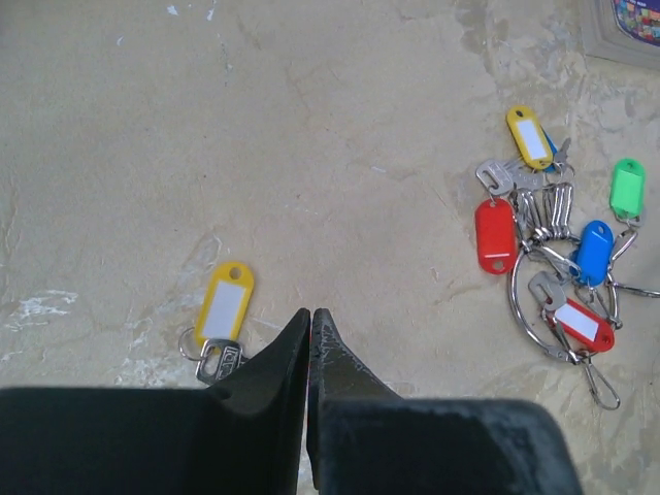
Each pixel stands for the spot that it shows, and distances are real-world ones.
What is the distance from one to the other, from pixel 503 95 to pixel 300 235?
0.599 ft

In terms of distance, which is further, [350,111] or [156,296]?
[350,111]

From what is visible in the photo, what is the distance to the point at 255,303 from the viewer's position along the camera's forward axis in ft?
0.71

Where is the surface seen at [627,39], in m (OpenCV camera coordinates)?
(0.219, -0.159, 0.298)

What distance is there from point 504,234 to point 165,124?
0.692 ft

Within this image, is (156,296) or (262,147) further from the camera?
(262,147)

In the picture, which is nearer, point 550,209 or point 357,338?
point 357,338

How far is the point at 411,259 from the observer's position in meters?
0.24

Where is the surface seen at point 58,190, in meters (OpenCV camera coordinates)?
(-0.143, -0.031, 0.205)

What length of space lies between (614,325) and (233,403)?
28.5 cm

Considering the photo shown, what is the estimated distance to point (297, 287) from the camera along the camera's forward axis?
224mm

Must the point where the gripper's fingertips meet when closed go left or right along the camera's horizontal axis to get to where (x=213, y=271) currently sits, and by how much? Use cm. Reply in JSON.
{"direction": "left", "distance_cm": 5.7}

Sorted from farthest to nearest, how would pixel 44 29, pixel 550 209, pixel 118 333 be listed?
pixel 550 209
pixel 44 29
pixel 118 333

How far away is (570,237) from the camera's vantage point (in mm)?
270

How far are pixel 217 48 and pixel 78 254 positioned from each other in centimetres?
14.3

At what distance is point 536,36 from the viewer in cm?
30.4

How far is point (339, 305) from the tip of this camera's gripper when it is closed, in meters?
0.08

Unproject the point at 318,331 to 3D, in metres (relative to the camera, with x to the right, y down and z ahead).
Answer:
(-0.005, 0.023, 0.116)

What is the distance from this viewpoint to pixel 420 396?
0.745 feet

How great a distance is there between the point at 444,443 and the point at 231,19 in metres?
0.28

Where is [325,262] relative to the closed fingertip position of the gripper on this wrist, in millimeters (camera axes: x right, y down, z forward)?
(3, -18, 82)

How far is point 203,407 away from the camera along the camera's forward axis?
3.2cm

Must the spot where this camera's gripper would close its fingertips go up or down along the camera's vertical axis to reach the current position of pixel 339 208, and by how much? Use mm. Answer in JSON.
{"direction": "up", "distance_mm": 50}

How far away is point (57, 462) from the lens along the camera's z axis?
2.9 cm

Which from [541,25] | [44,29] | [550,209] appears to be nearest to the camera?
[44,29]

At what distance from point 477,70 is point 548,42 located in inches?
2.87

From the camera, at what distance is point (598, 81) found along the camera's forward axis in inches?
12.19
